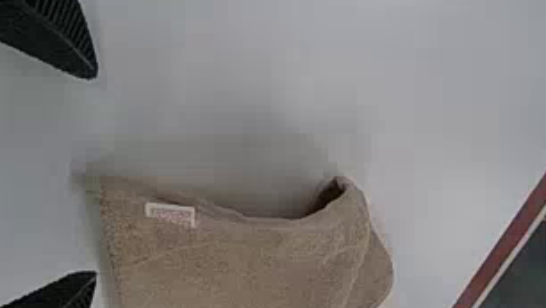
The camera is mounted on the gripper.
Depth-wise, how much farther is point (541, 198) than point (56, 86) (mm)? Tell me briefly.
Estimated 2321 millimetres.
From point (74, 173), how far is point (541, 198) (mm)? Tell me briefly.
Roughly 2929 millimetres.
Is the camera closer to point (175, 298) than to point (473, 307)? Return a boolean.
True
what depth is point (282, 0) at
In mm, please. Tell me briefly.
218 millimetres from the camera.
Estimate depth: point (74, 173). In mm, please. Tell me briefly.
Estimated at 204 millimetres.
how far away is point (336, 146) from point (282, 0)
In mm, please. Tell me briefly.
Roughly 114 millimetres.
